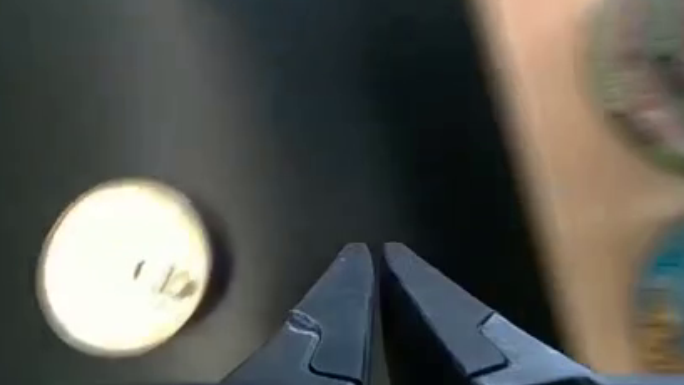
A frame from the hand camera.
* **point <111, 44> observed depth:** 35 centimeters
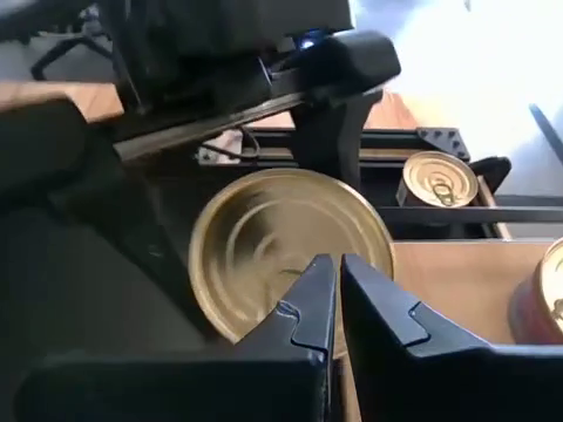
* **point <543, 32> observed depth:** 279 centimeters
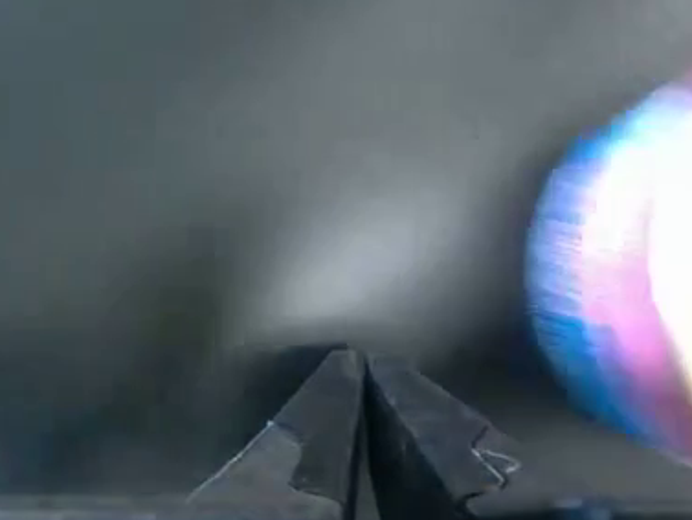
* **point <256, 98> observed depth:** 12 centimeters
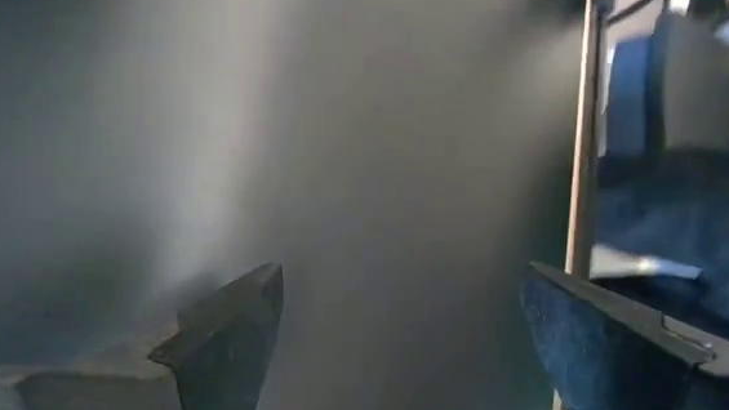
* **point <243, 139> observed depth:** 16 centimeters
